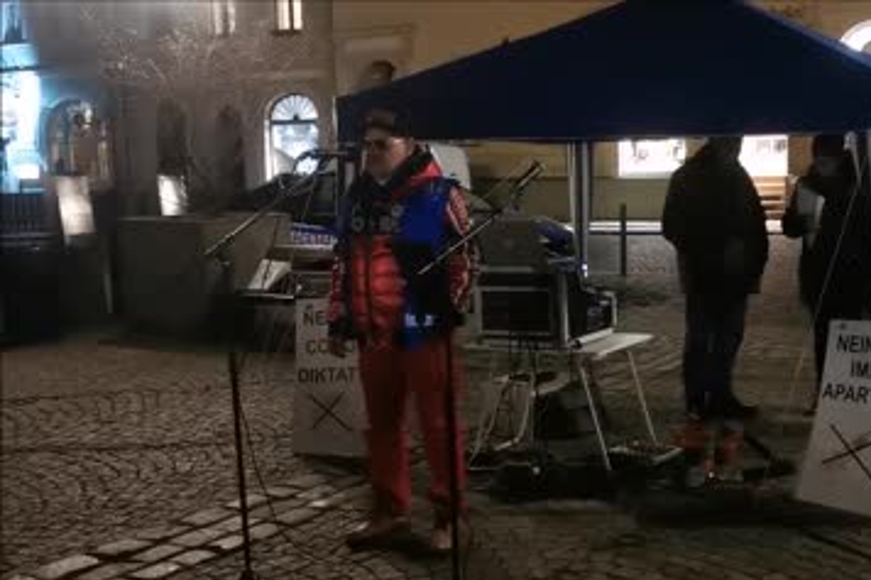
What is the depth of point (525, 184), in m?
5.355
